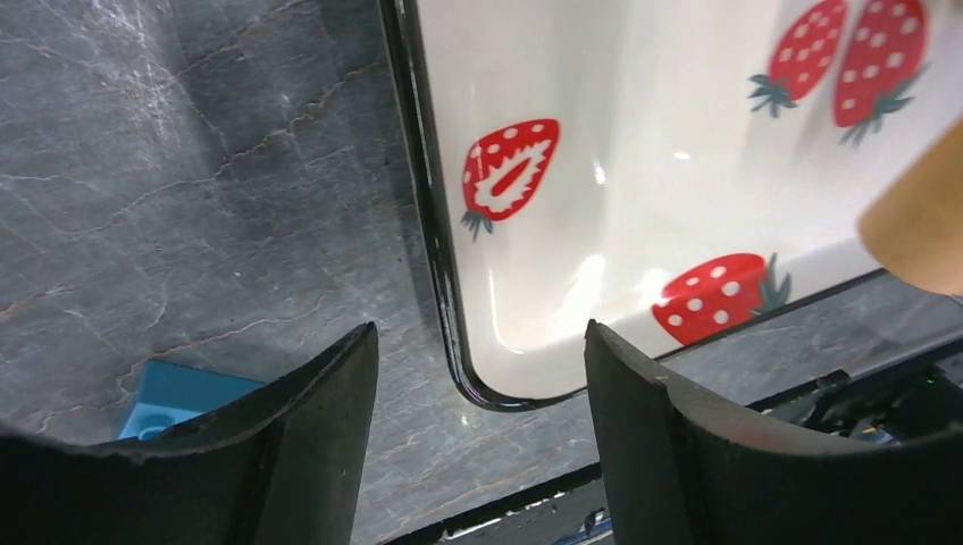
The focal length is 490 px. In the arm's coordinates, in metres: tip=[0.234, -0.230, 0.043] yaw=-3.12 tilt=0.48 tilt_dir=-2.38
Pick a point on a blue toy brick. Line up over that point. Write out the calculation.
Blue toy brick: at (182, 392)
Spot straight below the gripper: (459, 296)
Gap right in the picture: about -0.089 m
Gap up in the picture: about -0.015 m
Picture right, in the arm's axes = (cos(yaw), sin(yaw)) = (cos(-3.12), sin(-3.12)) = (-1.000, -0.022)
Picture up, in the arm's axes = (-sin(yaw), cos(yaw)) = (0.022, -1.000)
Move = gap right * picture right + gap up * picture up = -0.089 * (-1.000, -0.022) + (-0.015) * (0.022, -1.000) = (0.089, 0.017) m
Target = tip + move = (0.234, -0.230) + (0.089, 0.017) = (0.323, -0.213) m
Distance to move = sqrt(0.089^2 + 0.017^2) = 0.091 m
Lined up before the move (within 0.02 m)? 0.091 >= 0.02, so no
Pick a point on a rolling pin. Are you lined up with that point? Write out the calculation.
Rolling pin: at (911, 224)
Spot straight below the gripper: (459, 296)
Gap right in the picture: about 0.135 m
Gap up in the picture: about 0.026 m
Picture right, in the arm's axes = (cos(yaw), sin(yaw)) = (cos(-3.12), sin(-3.12)) = (-1.000, -0.022)
Picture up, in the arm's axes = (-sin(yaw), cos(yaw)) = (0.022, -1.000)
Move = gap right * picture right + gap up * picture up = 0.135 * (-1.000, -0.022) + 0.026 * (0.022, -1.000) = (-0.134, -0.029) m
Target = tip + move = (0.234, -0.230) + (-0.134, -0.029) = (0.100, -0.259) m
Distance to move = sqrt((-0.134)^2 + (-0.029)^2) = 0.137 m
Lined up (within 0.02 m)? 0.137 >= 0.02, so no
